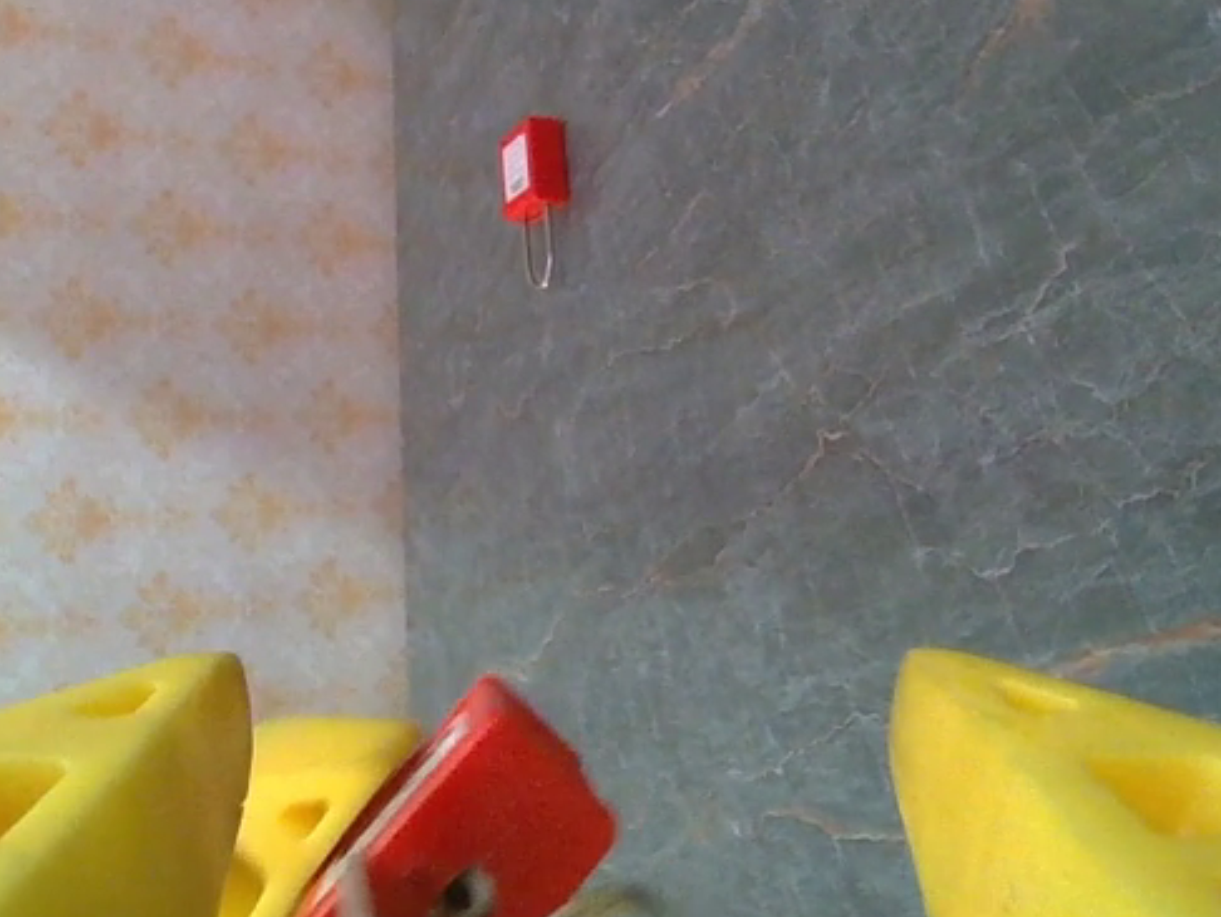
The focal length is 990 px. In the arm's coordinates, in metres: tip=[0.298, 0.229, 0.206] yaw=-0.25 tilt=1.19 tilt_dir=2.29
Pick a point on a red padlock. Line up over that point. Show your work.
Red padlock: at (493, 832)
Spot straight below the gripper: right of the picture
Gap right in the picture ≈ -0.023 m
Gap up in the picture ≈ -0.020 m
Picture right, in the arm's axes = (cos(yaw), sin(yaw)) = (cos(-0.25), sin(-0.25)) = (0.969, -0.247)
Picture up, in the arm's axes = (-sin(yaw), cos(yaw)) = (0.247, 0.969)
Move = gap right × picture right + gap up × picture up = -0.023 × (0.969, -0.247) + (-0.020) × (0.247, 0.969) = (-0.027, -0.014) m
Target = tip + move = (0.298, 0.229) + (-0.027, -0.014) = (0.271, 0.215) m
Distance to move = √((-0.027)² + (-0.014)²) = 0.030 m
Lined up to begin with (within 0.02 m)? 0.030 ≥ 0.02, so no
